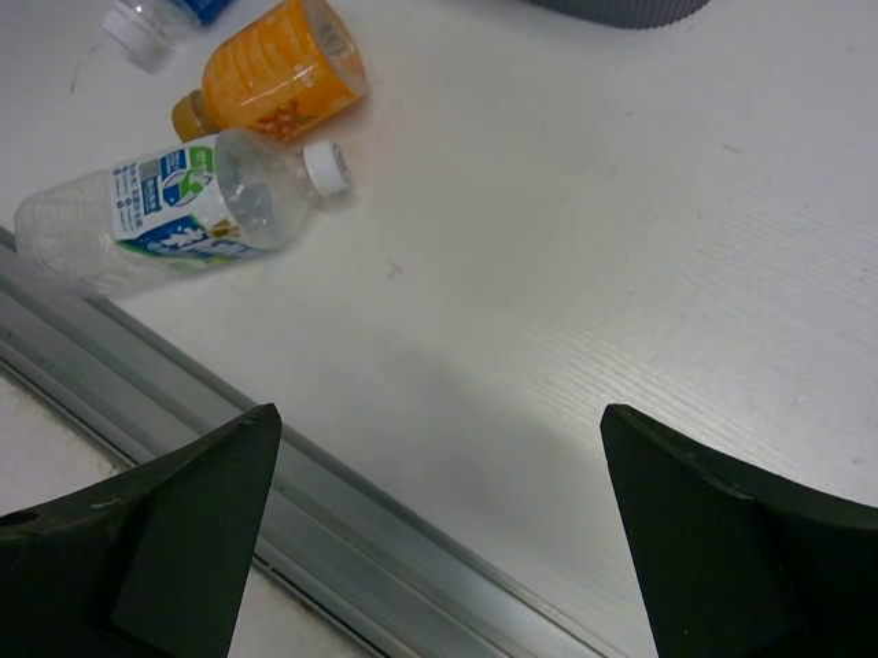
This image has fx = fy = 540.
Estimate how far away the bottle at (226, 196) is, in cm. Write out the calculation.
Physical size: about 19.3 cm
Opposite edges: (21, 257), (344, 162)
Size in pixels = sqrt((344 - 21)^2 + (257 - 162)^2) = 337 px
Depth = focal length * physical size / size in pixels = 540 * 19.3 / 337 = 30.9 cm
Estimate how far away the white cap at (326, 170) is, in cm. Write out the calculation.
Physical size: about 2.9 cm
Opposite edges: (317, 143), (335, 193)
Size in pixels = sqrt((335 - 317)^2 + (193 - 143)^2) = 53 px
Depth = focal length * physical size / size in pixels = 540 * 2.9 / 53 = 29.5 cm
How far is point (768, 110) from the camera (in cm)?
30.2
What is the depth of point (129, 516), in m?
0.080
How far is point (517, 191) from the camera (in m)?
0.322
